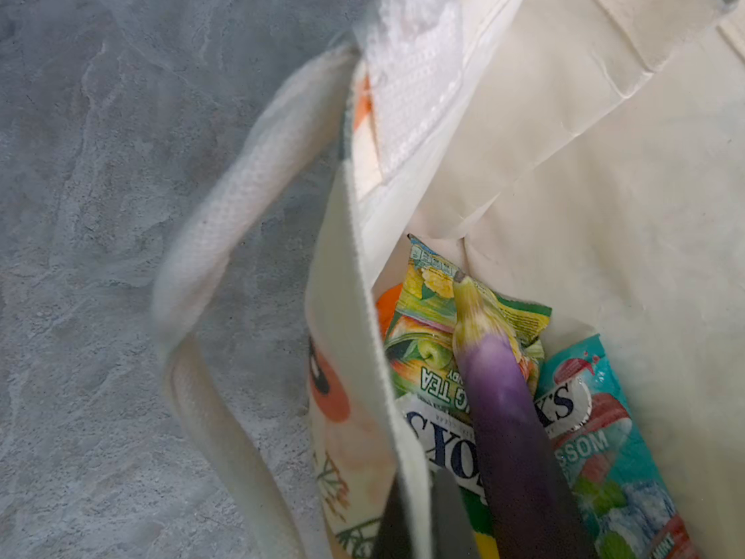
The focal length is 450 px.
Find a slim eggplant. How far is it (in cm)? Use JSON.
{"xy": [508, 445], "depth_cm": 24.6}
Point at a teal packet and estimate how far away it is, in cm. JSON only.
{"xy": [613, 473], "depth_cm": 26.3}
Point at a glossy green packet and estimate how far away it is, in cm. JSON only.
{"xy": [432, 334], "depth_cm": 28.1}
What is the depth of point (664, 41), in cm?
15.2
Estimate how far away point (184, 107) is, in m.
0.401
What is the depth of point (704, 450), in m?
0.251
